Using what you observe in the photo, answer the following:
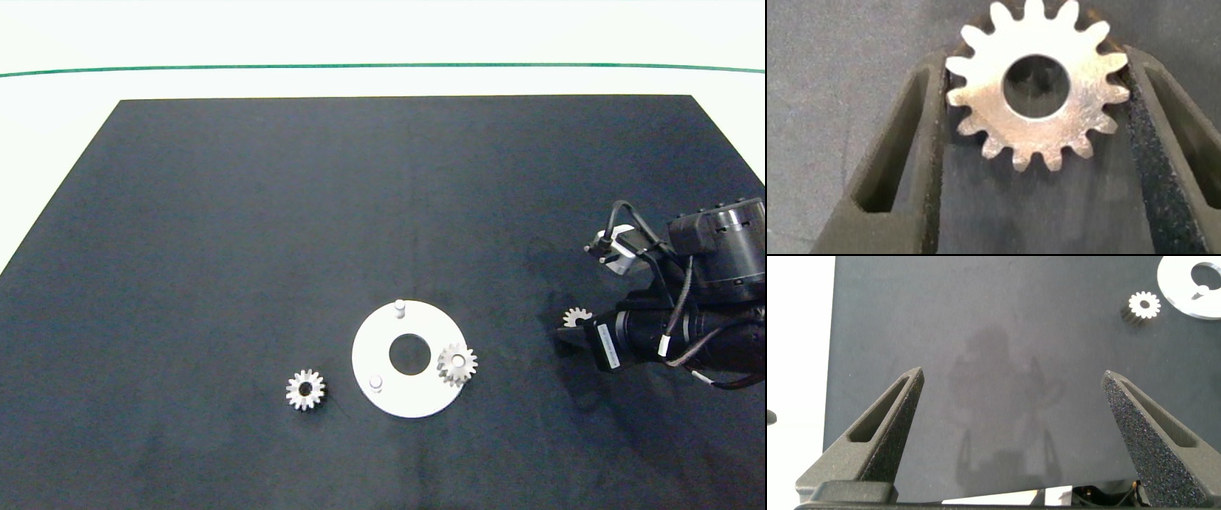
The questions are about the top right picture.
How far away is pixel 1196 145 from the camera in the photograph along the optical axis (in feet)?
0.309

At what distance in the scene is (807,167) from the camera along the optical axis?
6.01 inches

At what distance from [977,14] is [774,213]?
94 millimetres

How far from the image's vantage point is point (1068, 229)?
152mm

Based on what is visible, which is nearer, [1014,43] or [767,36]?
[1014,43]

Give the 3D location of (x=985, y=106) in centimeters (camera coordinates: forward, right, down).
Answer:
(11.7, -0.2, -0.5)

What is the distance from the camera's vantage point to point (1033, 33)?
11.2 centimetres

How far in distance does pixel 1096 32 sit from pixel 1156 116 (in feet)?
0.085

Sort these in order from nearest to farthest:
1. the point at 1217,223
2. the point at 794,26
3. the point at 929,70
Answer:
the point at 1217,223 → the point at 929,70 → the point at 794,26

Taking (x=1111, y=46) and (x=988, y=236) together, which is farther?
(x=988, y=236)

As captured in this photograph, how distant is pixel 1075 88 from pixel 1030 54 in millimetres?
14

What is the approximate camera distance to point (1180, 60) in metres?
0.130

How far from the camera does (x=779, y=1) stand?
0.442ft

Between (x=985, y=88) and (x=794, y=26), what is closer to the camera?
(x=985, y=88)

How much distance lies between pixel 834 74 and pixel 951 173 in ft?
0.149

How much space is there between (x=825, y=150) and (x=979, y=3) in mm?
66

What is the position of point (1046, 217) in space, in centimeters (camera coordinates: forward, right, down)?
(15.1, 1.6, 2.7)

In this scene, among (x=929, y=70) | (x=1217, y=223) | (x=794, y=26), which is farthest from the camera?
(x=794, y=26)

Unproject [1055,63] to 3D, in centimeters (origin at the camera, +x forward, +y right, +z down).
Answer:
(12.5, 1.6, -1.7)

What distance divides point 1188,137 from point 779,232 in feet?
0.433

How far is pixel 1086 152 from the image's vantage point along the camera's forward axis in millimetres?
120

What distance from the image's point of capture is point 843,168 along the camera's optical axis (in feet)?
0.497

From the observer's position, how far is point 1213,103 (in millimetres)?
133
